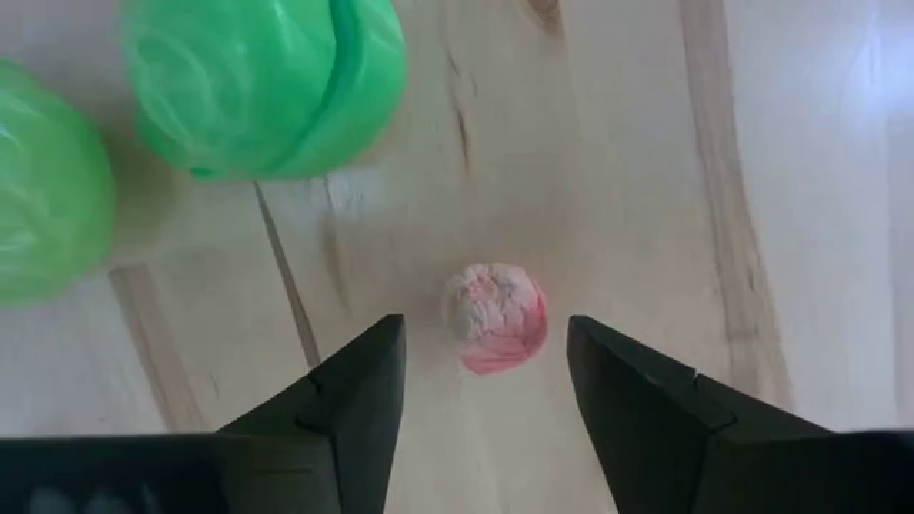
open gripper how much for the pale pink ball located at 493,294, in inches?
1.1 inches.
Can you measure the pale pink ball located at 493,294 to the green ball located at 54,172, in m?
0.102 metres.
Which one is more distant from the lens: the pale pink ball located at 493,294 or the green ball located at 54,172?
The pale pink ball.
